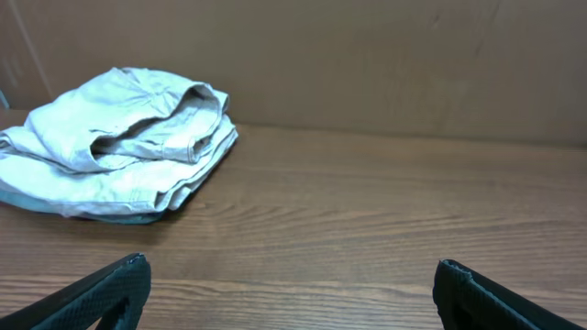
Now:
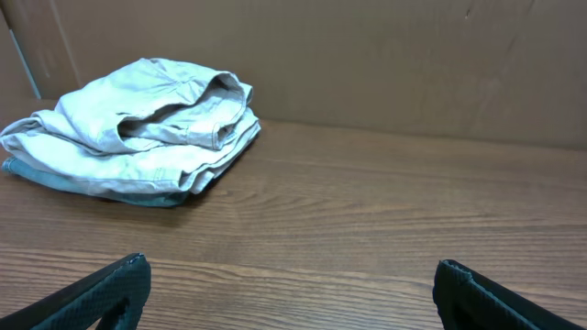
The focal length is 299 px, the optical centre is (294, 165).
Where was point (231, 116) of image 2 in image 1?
[207, 128]
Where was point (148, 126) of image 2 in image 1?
[122, 142]
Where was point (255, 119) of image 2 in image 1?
[232, 127]
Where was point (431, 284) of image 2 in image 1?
[399, 289]
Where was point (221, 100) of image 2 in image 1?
[197, 110]
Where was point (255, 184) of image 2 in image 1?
[233, 195]
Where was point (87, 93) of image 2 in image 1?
[58, 108]
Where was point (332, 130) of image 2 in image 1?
[309, 133]
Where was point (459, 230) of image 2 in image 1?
[427, 233]
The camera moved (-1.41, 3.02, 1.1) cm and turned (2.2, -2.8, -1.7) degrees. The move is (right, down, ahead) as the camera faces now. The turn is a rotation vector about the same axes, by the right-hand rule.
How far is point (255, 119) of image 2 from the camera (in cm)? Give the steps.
Match in image 1: (232, 127)
Lens distortion: small
Without the rotation = (232, 127) rotated by (-2.2, 2.8, 1.7) degrees = (248, 137)
Shift in y = 137 − 119 = 18 px
Pixels from centre = 137 − 165 = -28 px
Depth = (focal length × move down − pixels from centre × move ahead) / shift = (299 × 3.02 − (-28) × 1.1) / 18 = (902.98 − (-30.8)) / 18 = 933.78 / 18 = 51.9 cm
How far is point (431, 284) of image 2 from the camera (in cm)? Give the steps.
Match in image 1: (399, 289)
Lens distortion: small
Without the rotation = (399, 289) rotated by (-2.2, 2.8, 1.7) degrees = (414, 309)
Shift in y = 309 − 284 = 25 px
Pixels from centre = 309 − 165 = 144 px
Depth = (focal length × move down − pixels from centre × move ahead) / shift = (299 × 3.02 − 144 × 1.1) / 25 = (902.98 − 158.4) / 25 = 744.58 / 25 = 29.8 cm
